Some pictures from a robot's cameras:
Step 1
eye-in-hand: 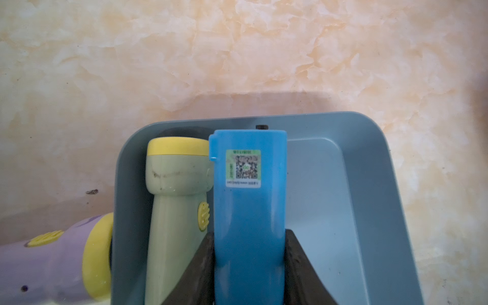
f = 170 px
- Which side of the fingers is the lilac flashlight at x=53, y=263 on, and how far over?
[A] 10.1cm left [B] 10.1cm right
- [A] 10.1cm left
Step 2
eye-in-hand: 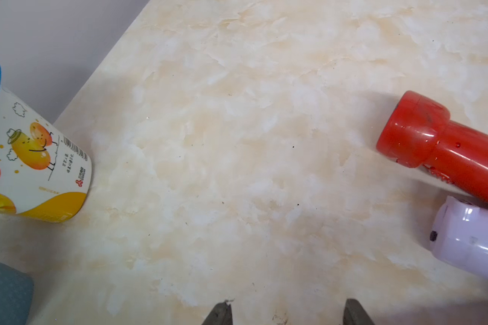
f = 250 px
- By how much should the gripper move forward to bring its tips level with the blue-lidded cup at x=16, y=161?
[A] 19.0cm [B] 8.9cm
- [B] 8.9cm
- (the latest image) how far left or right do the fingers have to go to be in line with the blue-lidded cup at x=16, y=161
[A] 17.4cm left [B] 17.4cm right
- [A] 17.4cm left
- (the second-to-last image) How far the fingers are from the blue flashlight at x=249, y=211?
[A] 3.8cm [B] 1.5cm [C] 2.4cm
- [A] 3.8cm
